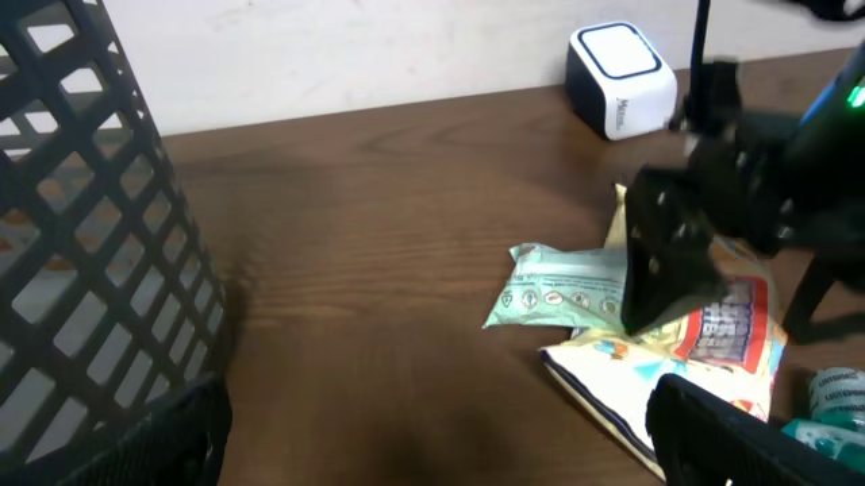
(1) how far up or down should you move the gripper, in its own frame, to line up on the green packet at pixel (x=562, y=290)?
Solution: 84 millimeters down
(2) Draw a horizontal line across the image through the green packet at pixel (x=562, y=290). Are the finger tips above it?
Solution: No
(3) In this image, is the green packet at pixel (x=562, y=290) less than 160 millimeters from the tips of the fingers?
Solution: No
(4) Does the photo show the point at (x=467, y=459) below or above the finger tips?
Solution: Below
